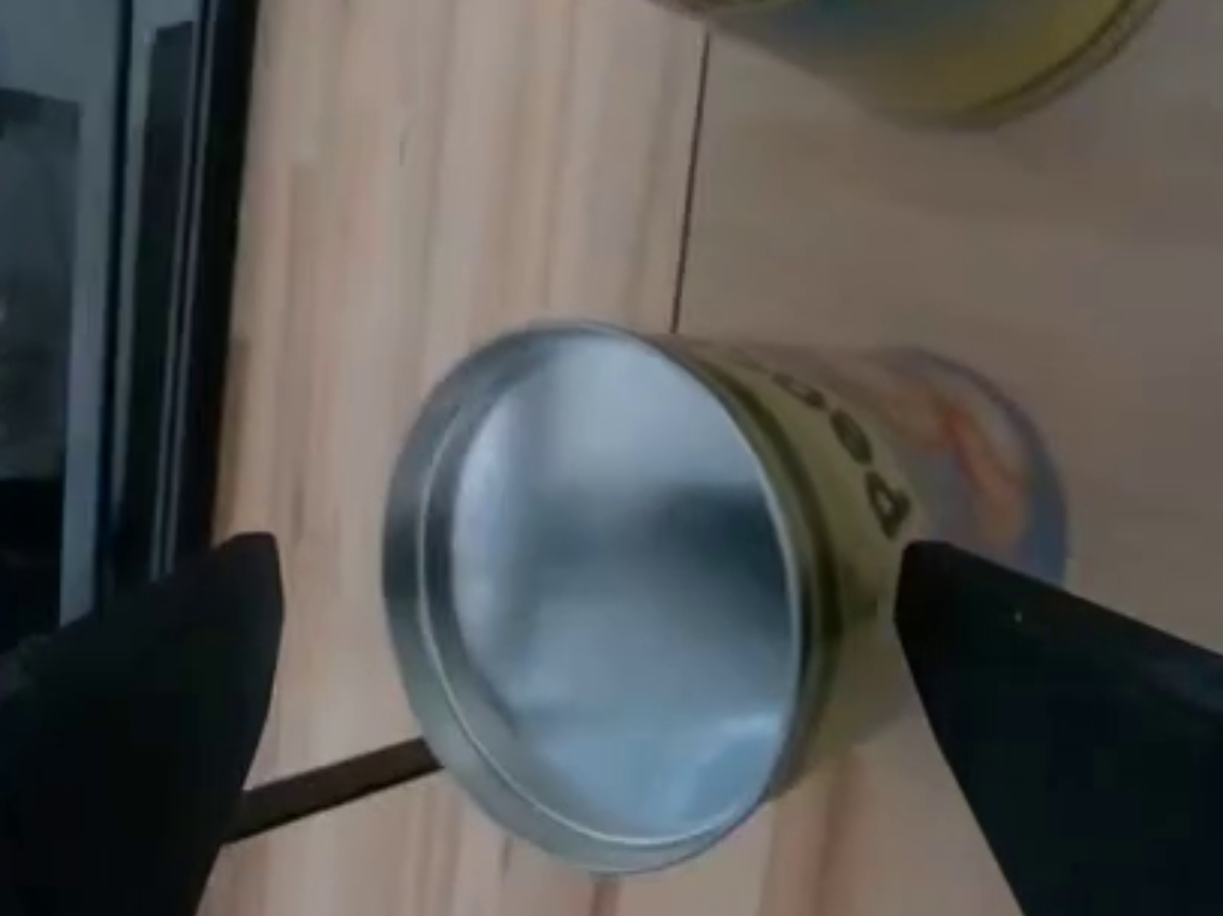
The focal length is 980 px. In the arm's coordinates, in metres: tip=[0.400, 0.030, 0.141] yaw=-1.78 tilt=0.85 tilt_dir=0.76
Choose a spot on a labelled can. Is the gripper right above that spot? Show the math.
Labelled can: at (668, 494)
Where the gripper would land: (625, 595)
Offset right in the picture ≈ 0.007 m
Offset up in the picture ≈ 0.012 m
Picture right, in the arm's axes = (cos(yaw), sin(yaw)) = (cos(-1.78), sin(-1.78)) = (-0.208, -0.978)
Picture up, in the arm's axes = (-sin(yaw), cos(yaw)) = (0.978, -0.208)
Move = offset right × picture right + offset up × picture up = 0.007 × (-0.208, -0.978) + 0.012 × (0.978, -0.208) = (0.010, -0.009) m
New position = tip + move = (0.400, 0.030) + (0.010, -0.009) = (0.410, 0.021) m
Distance to move = √(0.010² + (-0.009)²) = 0.013 m
Lined up (within 0.02 m)? 0.013 < 0.02, so yes
